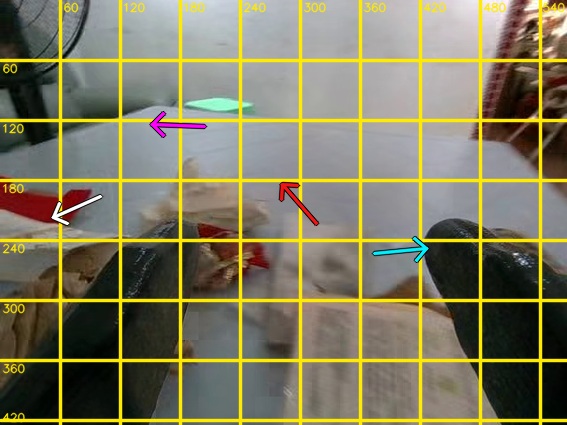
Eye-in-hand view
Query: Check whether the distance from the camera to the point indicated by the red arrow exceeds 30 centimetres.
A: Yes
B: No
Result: A
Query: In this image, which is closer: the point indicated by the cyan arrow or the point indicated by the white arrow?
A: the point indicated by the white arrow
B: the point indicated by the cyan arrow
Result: B
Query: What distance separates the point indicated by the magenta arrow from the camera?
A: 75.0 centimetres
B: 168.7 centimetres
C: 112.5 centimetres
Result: A
